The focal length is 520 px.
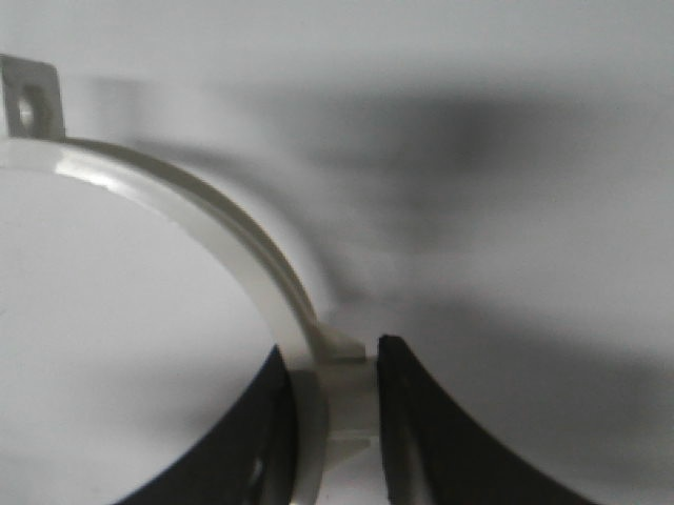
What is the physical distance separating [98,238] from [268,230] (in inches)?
1.86

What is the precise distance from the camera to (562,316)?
14.7cm

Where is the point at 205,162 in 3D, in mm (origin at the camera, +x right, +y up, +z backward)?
(-35, 21, -142)

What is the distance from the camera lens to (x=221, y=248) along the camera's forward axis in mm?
101

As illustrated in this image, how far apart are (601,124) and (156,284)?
0.425ft

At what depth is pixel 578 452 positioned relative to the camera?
6.04 inches

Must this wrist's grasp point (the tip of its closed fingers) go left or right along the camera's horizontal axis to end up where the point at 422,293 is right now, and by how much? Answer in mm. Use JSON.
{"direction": "right", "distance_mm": 22}

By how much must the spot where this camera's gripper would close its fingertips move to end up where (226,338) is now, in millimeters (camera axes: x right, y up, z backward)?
(-34, 4, -33)

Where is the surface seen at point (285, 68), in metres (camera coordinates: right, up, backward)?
(-0.013, 0.046, -0.138)

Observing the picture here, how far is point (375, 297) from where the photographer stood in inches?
5.79

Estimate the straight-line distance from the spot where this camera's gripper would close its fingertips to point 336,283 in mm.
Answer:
36

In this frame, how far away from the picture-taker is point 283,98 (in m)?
0.139

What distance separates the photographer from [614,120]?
140 millimetres

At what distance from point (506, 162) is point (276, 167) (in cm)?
6.2

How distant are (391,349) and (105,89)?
0.333 ft

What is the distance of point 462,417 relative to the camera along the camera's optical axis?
78 mm

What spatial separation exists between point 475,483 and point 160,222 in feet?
0.360

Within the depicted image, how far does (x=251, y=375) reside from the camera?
151 mm

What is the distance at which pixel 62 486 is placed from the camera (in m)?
0.156

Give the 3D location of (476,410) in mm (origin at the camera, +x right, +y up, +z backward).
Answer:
(42, -50, -152)

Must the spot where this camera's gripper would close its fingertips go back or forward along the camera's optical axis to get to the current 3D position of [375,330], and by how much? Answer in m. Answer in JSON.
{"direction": "forward", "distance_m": 0.032}

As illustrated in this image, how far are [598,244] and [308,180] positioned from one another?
0.082m
